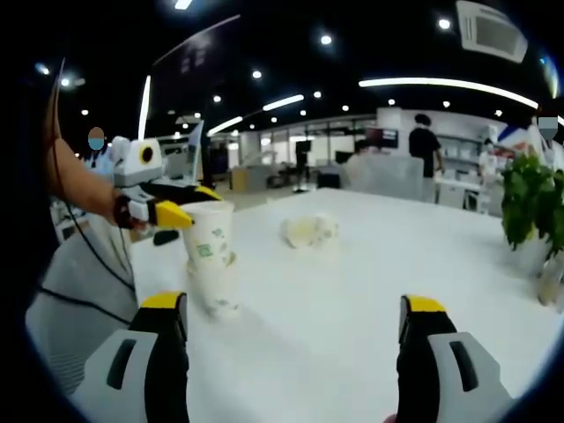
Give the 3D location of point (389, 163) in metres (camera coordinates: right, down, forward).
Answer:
(0.613, -0.319, 1.024)

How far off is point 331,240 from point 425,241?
0.957ft

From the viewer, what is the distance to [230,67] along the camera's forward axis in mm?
2583

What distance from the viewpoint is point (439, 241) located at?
0.424 metres

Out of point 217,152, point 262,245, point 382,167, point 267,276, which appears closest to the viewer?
point 267,276

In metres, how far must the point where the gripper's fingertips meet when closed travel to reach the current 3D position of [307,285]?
0.203

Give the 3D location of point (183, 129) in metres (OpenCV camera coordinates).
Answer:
(-3.565, -2.840, 5.002)

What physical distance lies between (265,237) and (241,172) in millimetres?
5154

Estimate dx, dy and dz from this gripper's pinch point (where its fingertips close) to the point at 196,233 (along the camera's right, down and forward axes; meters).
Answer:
(-0.114, -0.035, 0.057)

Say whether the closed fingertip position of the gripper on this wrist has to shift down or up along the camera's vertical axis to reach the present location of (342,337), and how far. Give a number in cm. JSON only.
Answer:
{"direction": "down", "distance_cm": 10.7}

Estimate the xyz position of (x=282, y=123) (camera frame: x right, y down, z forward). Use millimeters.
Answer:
(-267, -2858, 5407)

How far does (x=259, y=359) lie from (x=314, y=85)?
15.823ft

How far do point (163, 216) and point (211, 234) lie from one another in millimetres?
60

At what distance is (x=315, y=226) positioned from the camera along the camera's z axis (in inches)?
17.32

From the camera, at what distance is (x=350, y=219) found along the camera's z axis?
650 millimetres

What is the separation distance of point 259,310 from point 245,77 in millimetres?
4258

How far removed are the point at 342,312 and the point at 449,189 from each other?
273.2 cm

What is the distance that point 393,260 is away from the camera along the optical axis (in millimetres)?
370

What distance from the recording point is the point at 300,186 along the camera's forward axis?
18.292 ft

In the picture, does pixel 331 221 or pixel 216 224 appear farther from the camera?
pixel 331 221

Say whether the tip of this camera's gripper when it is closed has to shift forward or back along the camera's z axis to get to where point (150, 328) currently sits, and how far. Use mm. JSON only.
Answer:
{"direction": "back", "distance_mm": 69}

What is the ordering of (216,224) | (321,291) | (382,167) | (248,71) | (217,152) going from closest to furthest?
(216,224) → (321,291) → (382,167) → (248,71) → (217,152)

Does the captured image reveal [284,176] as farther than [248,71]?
Yes

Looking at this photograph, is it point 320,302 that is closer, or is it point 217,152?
point 320,302

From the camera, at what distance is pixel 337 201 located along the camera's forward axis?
0.933 meters

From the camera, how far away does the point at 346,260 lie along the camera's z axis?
15.51 inches

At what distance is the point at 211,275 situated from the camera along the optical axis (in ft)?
0.666
